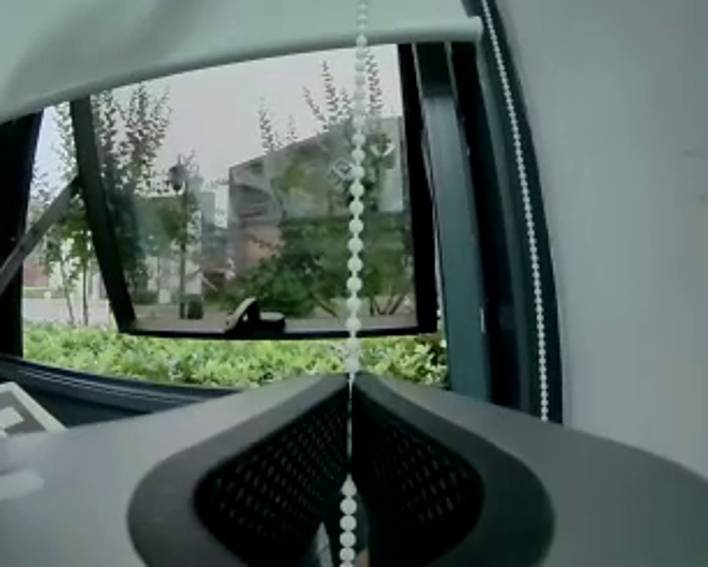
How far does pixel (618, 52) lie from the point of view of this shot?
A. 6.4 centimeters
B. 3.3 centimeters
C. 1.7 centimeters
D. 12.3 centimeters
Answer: D
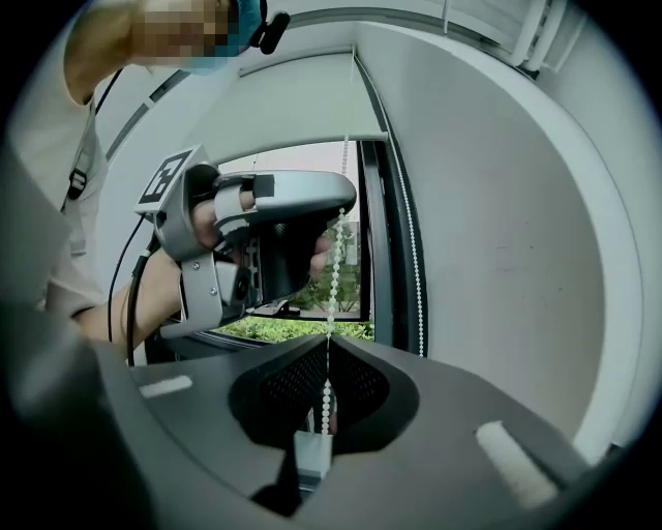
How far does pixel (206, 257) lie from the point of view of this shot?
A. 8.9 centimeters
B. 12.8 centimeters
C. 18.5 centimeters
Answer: A
